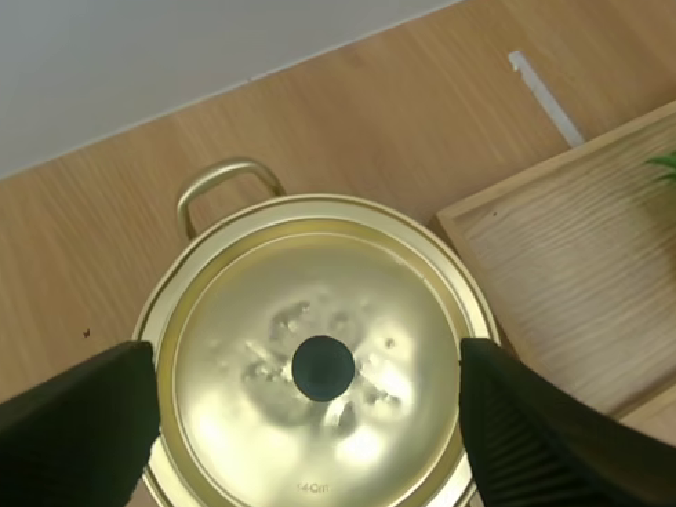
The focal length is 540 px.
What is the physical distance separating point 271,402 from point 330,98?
0.724 ft

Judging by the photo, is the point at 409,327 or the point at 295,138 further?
the point at 295,138

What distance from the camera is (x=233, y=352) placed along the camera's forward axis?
252 mm

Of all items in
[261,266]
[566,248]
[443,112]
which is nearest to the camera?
[261,266]

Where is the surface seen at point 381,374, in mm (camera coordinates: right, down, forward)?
(20, 55, 248)

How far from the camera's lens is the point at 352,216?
0.886ft

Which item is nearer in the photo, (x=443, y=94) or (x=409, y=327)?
(x=409, y=327)

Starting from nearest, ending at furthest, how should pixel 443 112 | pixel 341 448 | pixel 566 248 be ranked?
pixel 341 448 < pixel 566 248 < pixel 443 112

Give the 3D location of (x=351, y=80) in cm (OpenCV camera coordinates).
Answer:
(1.0, -12.4, 37.9)

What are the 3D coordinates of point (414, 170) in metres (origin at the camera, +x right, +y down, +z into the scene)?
(0.052, -0.057, 0.361)

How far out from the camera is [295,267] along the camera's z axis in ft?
0.875

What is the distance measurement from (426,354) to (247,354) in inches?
3.28

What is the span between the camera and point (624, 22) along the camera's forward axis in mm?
404

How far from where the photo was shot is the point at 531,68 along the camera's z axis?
1.273 feet

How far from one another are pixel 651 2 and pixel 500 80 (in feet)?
0.520

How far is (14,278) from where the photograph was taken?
0.330 metres

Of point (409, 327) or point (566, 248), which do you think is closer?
point (409, 327)

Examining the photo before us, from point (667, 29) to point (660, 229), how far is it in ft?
0.589

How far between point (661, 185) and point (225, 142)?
0.299m

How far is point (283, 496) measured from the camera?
0.237m

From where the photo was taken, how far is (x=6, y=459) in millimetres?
73

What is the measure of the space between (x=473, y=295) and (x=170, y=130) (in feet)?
0.755

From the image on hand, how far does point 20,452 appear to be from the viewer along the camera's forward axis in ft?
0.248
